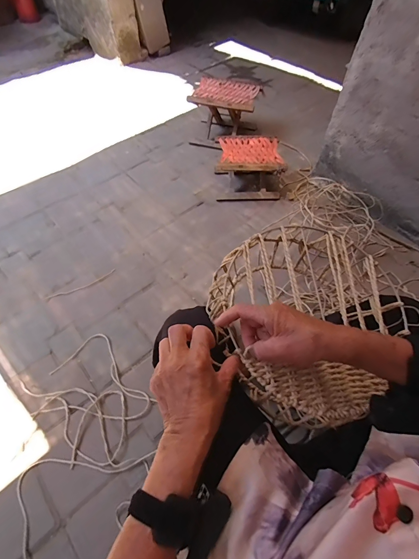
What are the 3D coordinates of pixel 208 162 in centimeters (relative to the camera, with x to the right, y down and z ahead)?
(-0.6, -59.9, 151.2)

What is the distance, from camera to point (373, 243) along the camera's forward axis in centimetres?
126.2

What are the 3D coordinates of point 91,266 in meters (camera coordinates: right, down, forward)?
(-0.445, -0.050, 1.124)

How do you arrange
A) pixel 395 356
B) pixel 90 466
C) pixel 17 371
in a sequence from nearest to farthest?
1. pixel 395 356
2. pixel 90 466
3. pixel 17 371

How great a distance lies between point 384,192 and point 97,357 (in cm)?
128.0

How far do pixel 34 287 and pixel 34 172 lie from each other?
2.534ft

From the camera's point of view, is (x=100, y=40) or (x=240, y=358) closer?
(x=240, y=358)

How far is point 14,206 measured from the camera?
1302 mm

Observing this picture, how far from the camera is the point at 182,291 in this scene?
107.4 centimetres

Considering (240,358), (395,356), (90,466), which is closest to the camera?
(395,356)

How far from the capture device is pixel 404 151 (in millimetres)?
1123

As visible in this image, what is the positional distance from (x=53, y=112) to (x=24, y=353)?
5.412 ft

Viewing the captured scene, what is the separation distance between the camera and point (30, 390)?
854 millimetres

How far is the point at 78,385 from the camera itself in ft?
2.846

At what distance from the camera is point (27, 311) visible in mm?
1009

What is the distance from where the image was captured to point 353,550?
9.45 inches

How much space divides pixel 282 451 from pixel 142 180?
1328 mm

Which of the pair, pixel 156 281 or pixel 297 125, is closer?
pixel 156 281

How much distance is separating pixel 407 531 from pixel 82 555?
72.5 centimetres

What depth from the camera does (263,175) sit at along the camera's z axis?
1.430 meters

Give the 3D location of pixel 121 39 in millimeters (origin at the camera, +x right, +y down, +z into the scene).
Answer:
(-616, -1677, 2058)

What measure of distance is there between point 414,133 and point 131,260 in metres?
1.128
